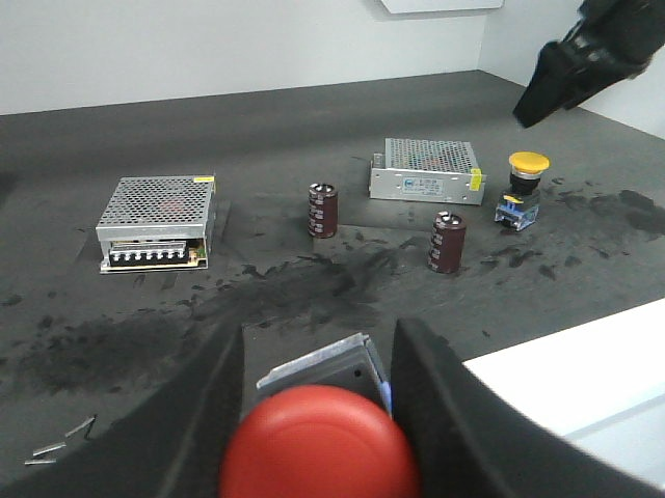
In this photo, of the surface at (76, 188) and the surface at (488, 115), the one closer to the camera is the surface at (76, 188).
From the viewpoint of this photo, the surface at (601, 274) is 49 cm away.
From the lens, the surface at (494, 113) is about 89 cm away.
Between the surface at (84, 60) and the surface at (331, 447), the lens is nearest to the surface at (331, 447).
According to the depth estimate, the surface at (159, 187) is 54 cm from the camera.
